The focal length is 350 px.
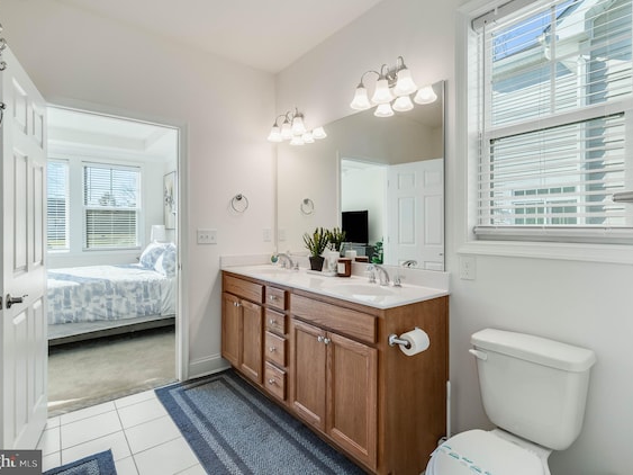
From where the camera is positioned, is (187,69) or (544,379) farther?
(187,69)

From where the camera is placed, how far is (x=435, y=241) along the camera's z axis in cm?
192

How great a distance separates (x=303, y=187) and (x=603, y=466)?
2.42 metres

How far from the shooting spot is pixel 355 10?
7.61 ft

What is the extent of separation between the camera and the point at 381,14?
2.21m

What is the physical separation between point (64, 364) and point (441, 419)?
124 inches

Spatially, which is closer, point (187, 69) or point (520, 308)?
point (520, 308)

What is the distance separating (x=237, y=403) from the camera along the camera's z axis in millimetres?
2381

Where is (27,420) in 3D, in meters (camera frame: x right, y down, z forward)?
(-1.45, 0.92, 1.79)

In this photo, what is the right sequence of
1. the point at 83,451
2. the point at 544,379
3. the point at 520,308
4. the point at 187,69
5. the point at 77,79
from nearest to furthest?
the point at 544,379, the point at 520,308, the point at 83,451, the point at 77,79, the point at 187,69

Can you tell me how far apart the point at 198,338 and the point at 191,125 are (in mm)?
1692

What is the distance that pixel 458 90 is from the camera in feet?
5.87

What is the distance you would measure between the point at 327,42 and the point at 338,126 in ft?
2.21

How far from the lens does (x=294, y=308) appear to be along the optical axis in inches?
81.3

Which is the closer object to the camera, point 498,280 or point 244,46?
point 498,280

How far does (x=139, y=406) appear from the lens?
2370mm

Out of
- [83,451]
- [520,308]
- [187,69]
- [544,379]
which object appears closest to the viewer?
[544,379]

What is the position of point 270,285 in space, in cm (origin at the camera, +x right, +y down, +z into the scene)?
(-30, 31, 229)

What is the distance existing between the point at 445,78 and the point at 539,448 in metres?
1.77

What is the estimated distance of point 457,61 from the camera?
5.86 ft

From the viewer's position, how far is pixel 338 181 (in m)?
2.59

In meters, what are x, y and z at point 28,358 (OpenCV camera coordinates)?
(-1.46, 0.61, 1.81)

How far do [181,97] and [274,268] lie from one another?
152 cm
